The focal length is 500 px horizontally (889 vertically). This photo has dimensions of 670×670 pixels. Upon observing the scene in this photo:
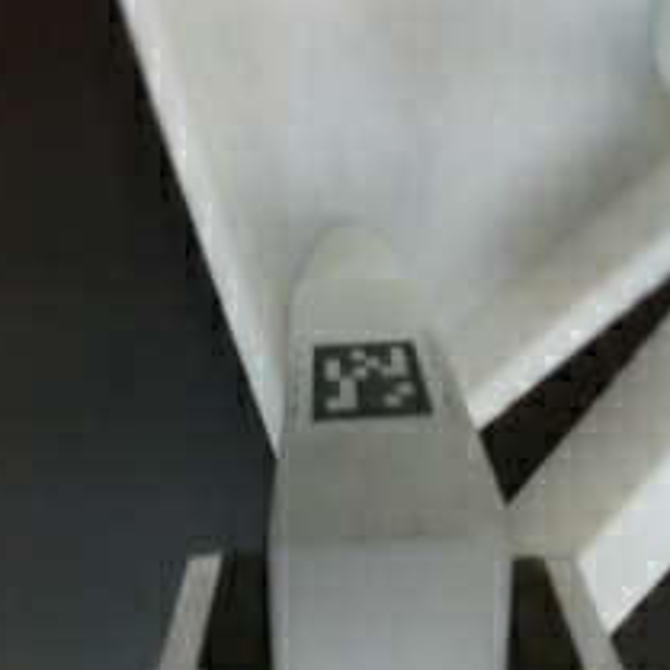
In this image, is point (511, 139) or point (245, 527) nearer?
point (511, 139)

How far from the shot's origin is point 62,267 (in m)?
0.15

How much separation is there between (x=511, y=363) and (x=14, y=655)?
17.2 centimetres

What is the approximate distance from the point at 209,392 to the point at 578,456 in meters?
0.12

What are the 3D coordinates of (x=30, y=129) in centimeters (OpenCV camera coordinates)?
(-8.6, -3.3, 14.4)

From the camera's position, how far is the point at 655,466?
0.14 m

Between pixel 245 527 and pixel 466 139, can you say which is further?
pixel 245 527

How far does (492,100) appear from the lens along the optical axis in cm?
14.7

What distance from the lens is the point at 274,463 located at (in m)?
0.17

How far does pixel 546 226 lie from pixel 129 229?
0.411 ft

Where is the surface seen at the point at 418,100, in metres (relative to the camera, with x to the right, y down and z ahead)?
(0.024, -0.038, 0.147)

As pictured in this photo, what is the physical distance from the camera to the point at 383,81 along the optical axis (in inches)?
5.72

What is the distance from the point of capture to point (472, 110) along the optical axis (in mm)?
148

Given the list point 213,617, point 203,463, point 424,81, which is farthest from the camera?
point 203,463

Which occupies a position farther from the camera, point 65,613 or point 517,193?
point 65,613

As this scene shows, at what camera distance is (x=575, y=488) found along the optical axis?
6.12 inches

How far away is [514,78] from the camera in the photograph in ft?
0.48

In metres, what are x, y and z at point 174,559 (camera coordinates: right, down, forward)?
(-0.054, 0.042, 0.172)

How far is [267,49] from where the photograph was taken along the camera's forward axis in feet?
0.47

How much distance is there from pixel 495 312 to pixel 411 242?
2.9 cm

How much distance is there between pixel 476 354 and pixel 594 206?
0.04 meters

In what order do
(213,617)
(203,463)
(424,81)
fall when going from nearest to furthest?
(213,617) < (424,81) < (203,463)

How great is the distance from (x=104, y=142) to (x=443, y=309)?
0.341ft
